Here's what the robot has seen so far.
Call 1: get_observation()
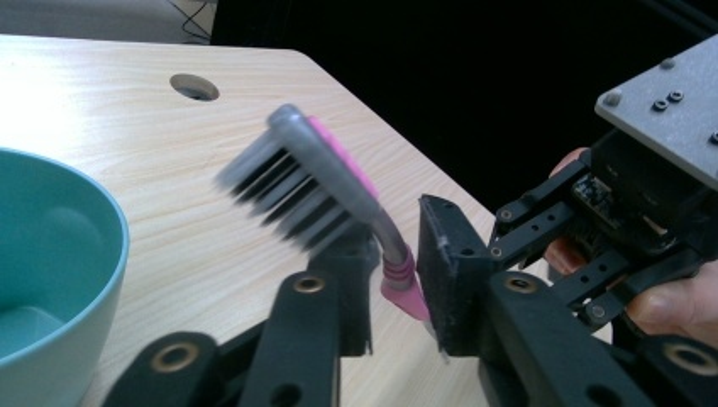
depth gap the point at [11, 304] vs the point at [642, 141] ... 39 mm
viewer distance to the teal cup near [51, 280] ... 172 mm
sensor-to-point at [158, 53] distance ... 405 mm
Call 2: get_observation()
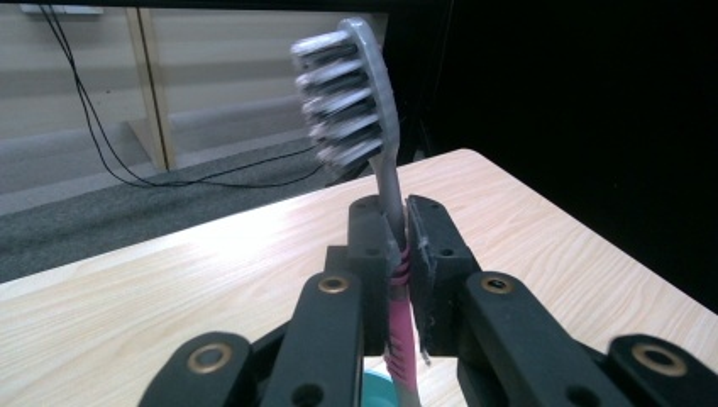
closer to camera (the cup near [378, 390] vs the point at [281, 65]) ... the cup near [378, 390]
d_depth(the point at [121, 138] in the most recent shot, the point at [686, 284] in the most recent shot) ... 537 mm
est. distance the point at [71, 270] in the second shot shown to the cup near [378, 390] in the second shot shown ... 305 mm
